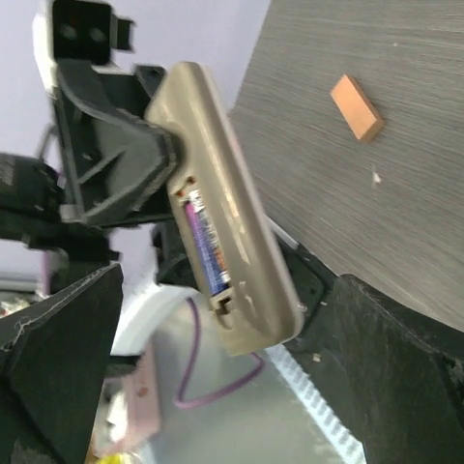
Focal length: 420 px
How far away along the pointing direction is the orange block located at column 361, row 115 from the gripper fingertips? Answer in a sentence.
Depth-wise, along the approach, the orange block located at column 361, row 115 lies in front of the fingers by 0.256 m.
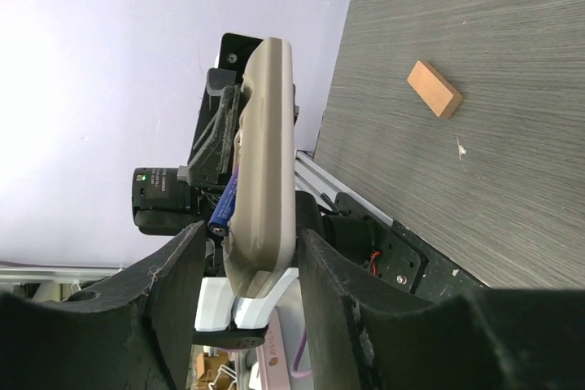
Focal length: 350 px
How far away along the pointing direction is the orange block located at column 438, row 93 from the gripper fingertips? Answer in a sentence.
Depth-wise, along the approach, the orange block located at column 438, row 93 lies in front of the fingers by 0.220 m.
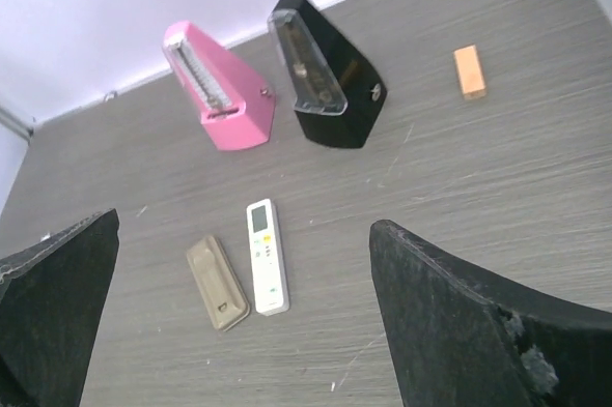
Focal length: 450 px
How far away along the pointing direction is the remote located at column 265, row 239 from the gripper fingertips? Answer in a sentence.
Depth-wise, along the approach, the remote located at column 265, row 239 lies in front of the fingers by 0.217 m.
